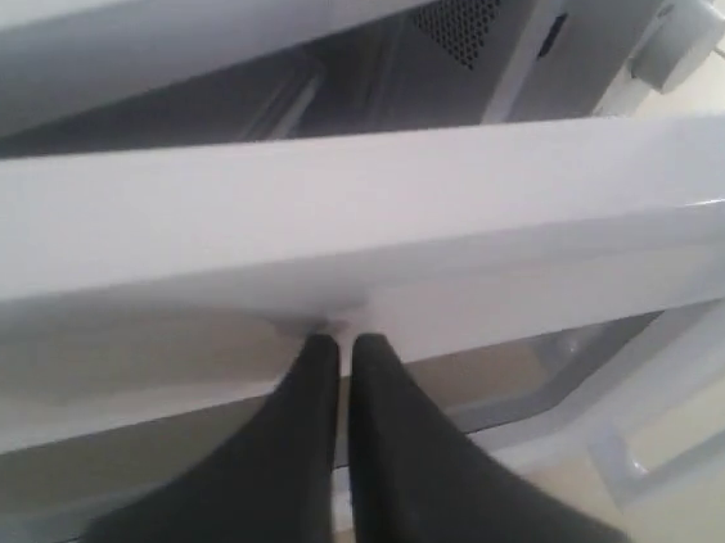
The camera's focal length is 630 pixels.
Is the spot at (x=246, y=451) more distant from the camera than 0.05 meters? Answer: Yep.
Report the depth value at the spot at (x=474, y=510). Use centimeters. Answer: It's 7.0 centimeters away.
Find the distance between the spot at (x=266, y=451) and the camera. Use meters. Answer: It's roughly 0.084 meters from the lens.
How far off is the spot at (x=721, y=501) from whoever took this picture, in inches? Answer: 14.7 inches, roughly.
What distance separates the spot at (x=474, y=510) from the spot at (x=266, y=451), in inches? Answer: Estimated: 1.1 inches.
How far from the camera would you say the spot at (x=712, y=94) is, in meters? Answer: I'd say 0.639 meters.
